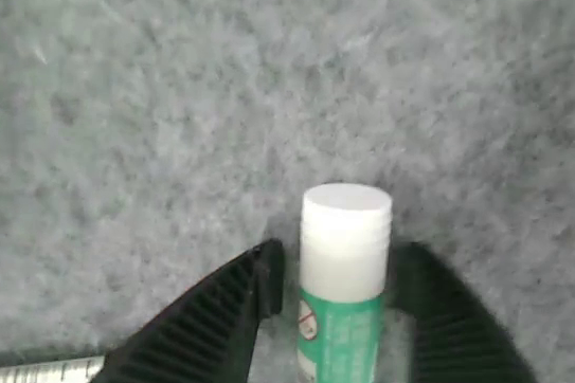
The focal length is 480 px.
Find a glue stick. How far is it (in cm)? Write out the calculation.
Location: (346, 218)
Edge pixels: (299, 307), (382, 309)
Apparent size = √((382 - 299)² + (309 - 307)²) = 83 px
Real size ≈ 1.9 cm
Depth = focal length · real size / apparent size = 480 · 1.9 / 83 = 11.0 cm
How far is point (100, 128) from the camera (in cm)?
10.5
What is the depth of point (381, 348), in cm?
12.9
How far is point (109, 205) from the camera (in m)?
0.110
